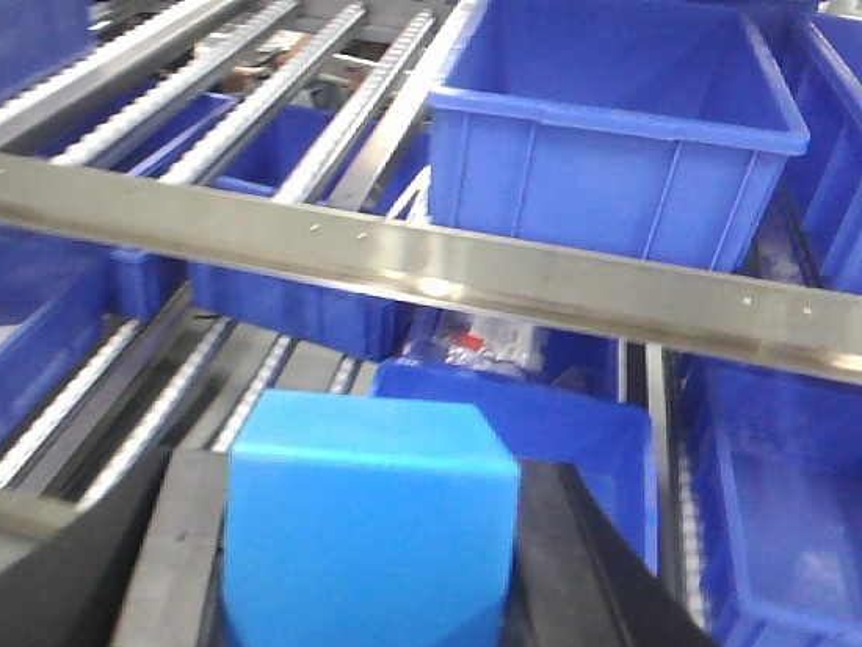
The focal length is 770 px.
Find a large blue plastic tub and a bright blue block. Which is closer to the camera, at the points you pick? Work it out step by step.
Large blue plastic tub: pixel (613, 126), depth ≈ 69.2 cm
Bright blue block: pixel (372, 508), depth ≈ 9.3 cm
Comparison: 9.3 < 69.2
Answer: bright blue block
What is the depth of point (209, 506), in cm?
10.1
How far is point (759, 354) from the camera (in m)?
0.758
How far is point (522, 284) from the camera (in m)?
0.813
